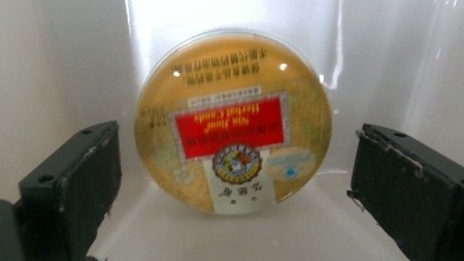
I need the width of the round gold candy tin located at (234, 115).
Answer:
~7.1 cm
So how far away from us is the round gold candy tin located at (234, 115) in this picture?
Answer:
~10.8 cm
